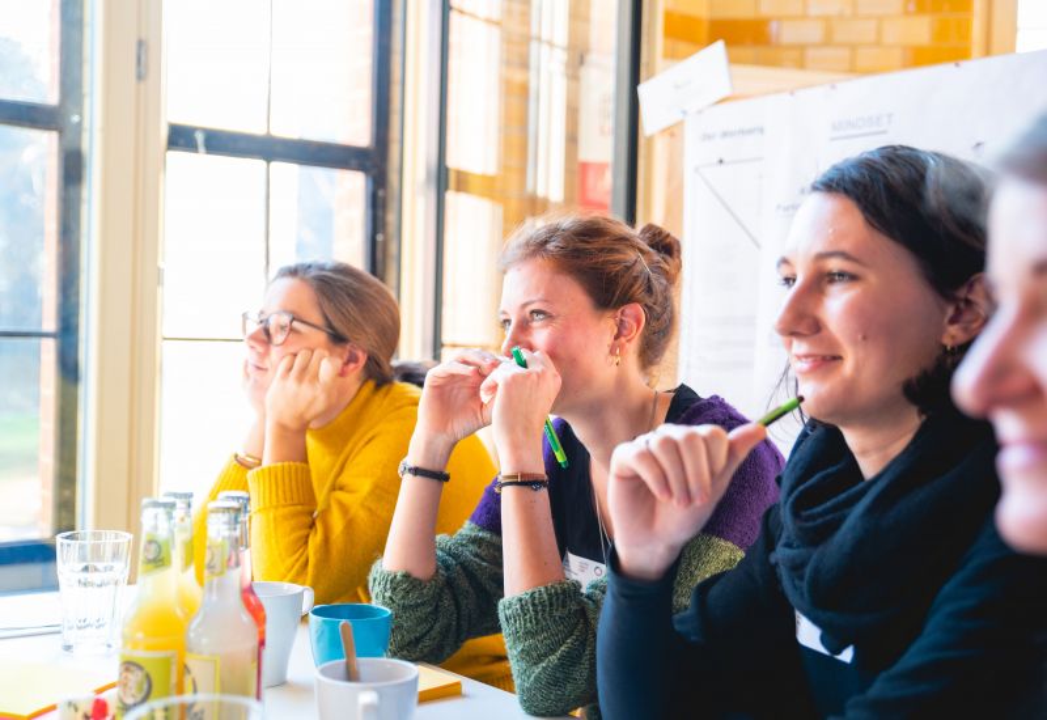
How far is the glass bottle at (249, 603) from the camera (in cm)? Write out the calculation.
Edges: (222, 493), (262, 693)
Real size ≈ 20.2 cm
Size in pixels = √((262 - 222)² + (693 - 493)²) = 204 px
Focal length ≈ 1070 px
Distance from the camera = focal length × real size / size in pixels = 1070 × 20.2 / 204 = 106.0 cm
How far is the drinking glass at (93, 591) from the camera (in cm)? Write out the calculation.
Edges: (91, 530), (91, 653)
Real size ≈ 15.9 cm
Size in pixels = 653 - 530 = 123 px
Distance from the camera = focal length × real size / size in pixels = 1070 × 15.9 / 123 = 138.3 cm
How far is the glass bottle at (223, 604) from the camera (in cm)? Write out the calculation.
Edges: (223, 502), (222, 694)
Real size ≈ 17.3 cm
Size in pixels = √((223 - 222)² + (694 - 502)²) = 192 px
Distance from the camera = focal length × real size / size in pixels = 1070 × 17.3 / 192 = 96.4 cm
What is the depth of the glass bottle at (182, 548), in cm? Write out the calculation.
Edges: (178, 492), (190, 620)
Real size ≈ 12.0 cm
Size in pixels = √((190 - 178)² + (620 - 492)²) = 129 px
Distance from the camera = focal length × real size / size in pixels = 1070 × 12.0 / 129 = 99.5 cm
